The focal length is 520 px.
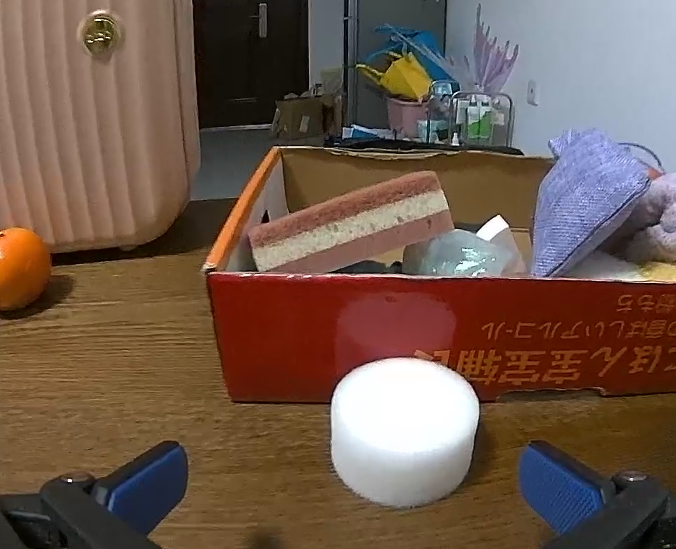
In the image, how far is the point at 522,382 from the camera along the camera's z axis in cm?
23.1

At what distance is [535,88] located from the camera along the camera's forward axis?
1651mm

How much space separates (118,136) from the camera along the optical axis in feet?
1.13

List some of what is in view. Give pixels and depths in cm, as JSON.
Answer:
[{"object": "white foam puck", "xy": [404, 430], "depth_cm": 18.3}, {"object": "purple pouch", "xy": [582, 200], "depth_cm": 24.9}, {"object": "red cardboard box", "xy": [498, 340], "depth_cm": 21.9}, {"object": "orange", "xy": [10, 269], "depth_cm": 30.5}, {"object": "pink layered sponge", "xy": [351, 232], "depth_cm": 25.0}, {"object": "pink ribbed case", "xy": [31, 110], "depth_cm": 32.3}]

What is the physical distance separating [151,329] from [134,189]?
0.12m

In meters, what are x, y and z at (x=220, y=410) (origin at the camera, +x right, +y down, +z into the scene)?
(-0.056, 0.064, 0.237)

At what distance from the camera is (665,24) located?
35.53 inches

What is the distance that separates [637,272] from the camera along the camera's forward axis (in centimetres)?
24.8

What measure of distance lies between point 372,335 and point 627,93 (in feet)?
4.05

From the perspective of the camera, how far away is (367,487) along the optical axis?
7.34 inches

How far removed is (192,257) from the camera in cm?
39.1

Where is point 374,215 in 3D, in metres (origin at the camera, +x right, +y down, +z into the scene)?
(0.018, -0.028, 0.250)

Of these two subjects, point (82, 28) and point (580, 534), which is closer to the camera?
point (580, 534)

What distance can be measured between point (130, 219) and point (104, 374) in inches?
5.89

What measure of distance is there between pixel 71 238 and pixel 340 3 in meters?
4.38

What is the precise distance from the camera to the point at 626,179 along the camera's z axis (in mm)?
228

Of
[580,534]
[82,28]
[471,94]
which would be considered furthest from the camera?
[471,94]

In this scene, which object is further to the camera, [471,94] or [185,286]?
[471,94]
